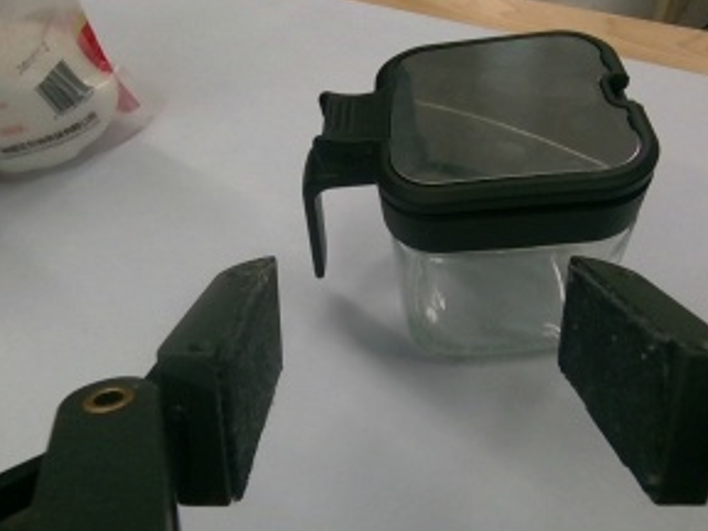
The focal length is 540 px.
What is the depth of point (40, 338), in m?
0.235
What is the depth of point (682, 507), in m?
0.160
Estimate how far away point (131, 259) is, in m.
0.256
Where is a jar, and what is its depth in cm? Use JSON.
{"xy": [497, 138], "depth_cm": 14.1}
